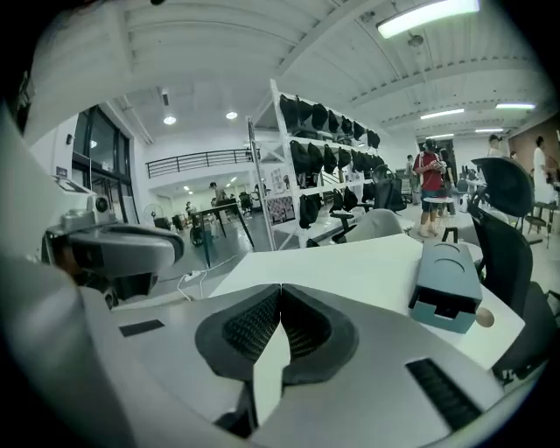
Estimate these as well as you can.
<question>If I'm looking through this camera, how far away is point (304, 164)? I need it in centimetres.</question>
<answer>93.3</answer>
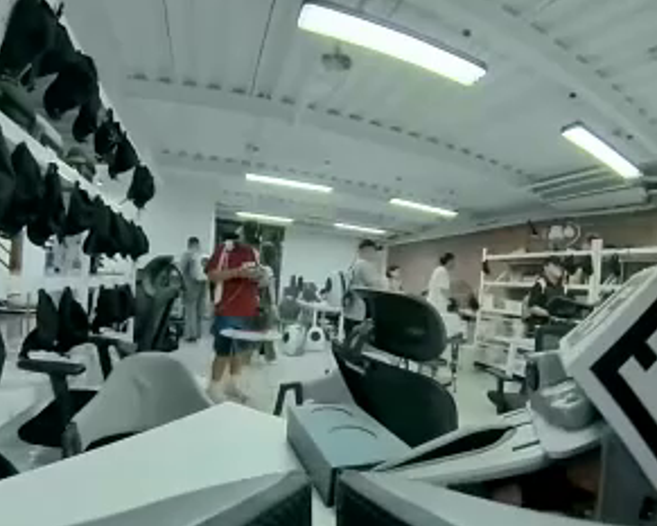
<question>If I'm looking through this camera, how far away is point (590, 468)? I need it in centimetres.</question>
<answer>11.6</answer>
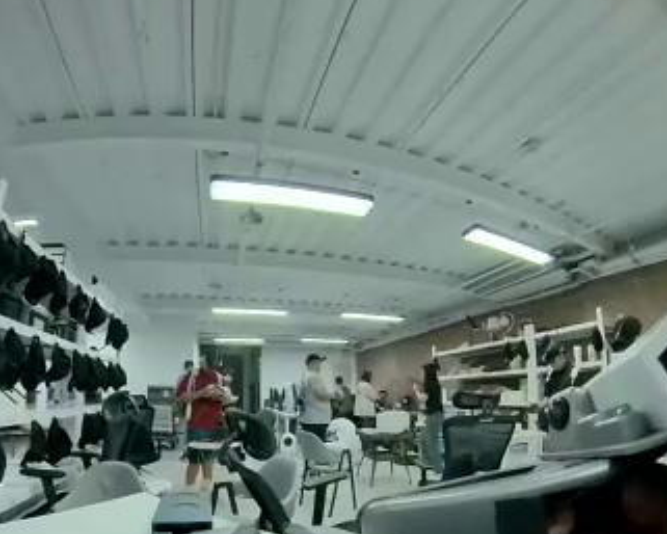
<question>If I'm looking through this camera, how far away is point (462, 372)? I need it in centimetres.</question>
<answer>471.8</answer>
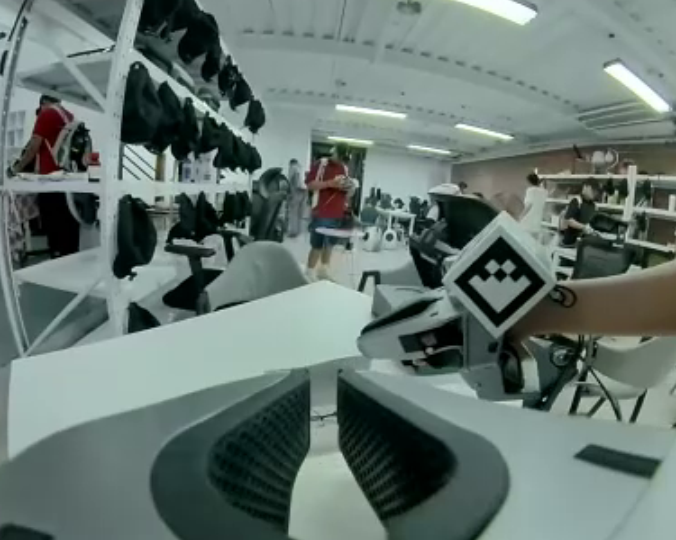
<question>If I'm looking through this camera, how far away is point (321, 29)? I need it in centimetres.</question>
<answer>241.0</answer>
